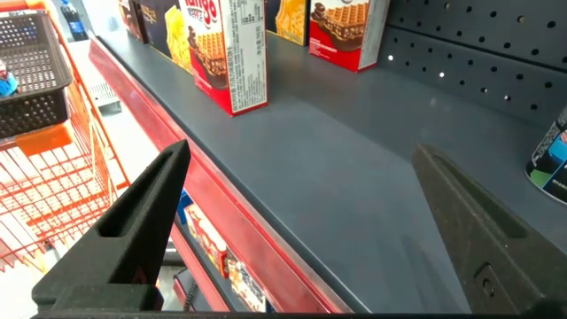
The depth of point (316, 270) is 15.7 cm.
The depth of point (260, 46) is 23.5 cm.
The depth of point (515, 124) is 25.6 cm.
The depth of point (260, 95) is 26.5 cm.
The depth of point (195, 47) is 26.8 cm.
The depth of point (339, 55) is 33.9 cm.
